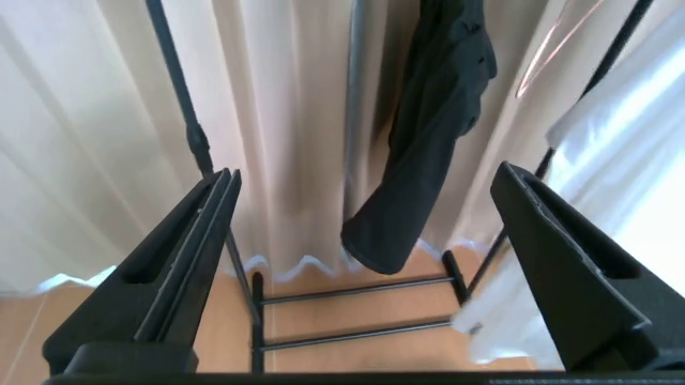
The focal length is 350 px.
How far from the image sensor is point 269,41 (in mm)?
720

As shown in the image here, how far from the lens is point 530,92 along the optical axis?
969mm

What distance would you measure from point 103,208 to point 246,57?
2.224 ft

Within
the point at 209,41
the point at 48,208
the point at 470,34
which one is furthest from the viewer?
the point at 48,208

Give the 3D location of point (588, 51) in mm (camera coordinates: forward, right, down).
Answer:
(839, 600, -337)

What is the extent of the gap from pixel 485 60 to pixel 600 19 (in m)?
0.596

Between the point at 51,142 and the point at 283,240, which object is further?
the point at 283,240

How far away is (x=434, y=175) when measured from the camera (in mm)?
468

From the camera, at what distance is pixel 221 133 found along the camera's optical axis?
0.875 meters

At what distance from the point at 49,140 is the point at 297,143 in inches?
23.45

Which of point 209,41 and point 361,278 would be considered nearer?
point 209,41

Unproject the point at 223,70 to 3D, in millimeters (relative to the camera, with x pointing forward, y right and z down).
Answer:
(754, -253, -262)

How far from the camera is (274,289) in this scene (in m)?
1.323

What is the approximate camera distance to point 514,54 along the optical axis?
0.812 metres

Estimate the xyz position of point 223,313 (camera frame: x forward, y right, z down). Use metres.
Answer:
(1.259, -0.423, 0.446)

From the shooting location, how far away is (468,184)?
44.19 inches

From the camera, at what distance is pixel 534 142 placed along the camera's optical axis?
1.052 meters

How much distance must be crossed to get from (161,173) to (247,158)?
0.824ft

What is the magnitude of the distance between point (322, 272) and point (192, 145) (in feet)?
2.887

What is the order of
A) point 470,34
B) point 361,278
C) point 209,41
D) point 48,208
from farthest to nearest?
point 361,278 > point 48,208 > point 209,41 > point 470,34

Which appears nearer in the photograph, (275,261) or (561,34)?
(561,34)

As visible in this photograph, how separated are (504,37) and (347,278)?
0.961 meters

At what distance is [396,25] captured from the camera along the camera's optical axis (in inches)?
27.62
